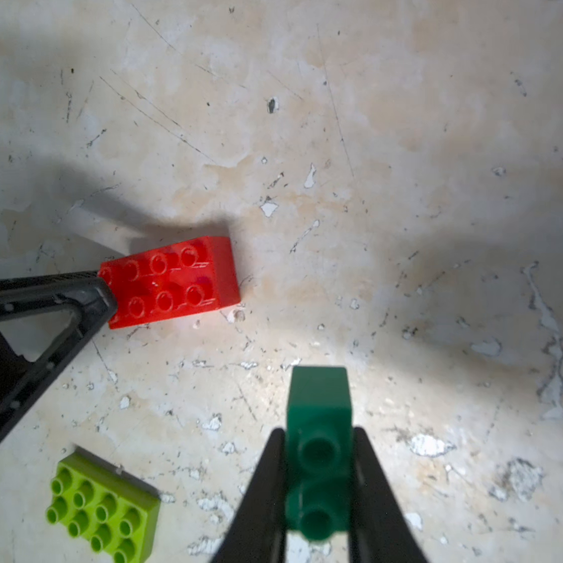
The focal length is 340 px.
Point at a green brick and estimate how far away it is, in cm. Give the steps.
Position in the image: (103, 509)
Endpoints: (51, 481), (153, 540)
Span in the image = √((153 − 51)² + (540 − 481)²) = 118 px
Actual span ≈ 6.6 cm
Distance = focal length × actual span ÷ span in the image = 340 × 6.6 ÷ 118 = 19.0 cm
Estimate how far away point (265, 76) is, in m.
0.162
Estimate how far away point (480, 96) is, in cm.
13.6
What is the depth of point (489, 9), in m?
0.135
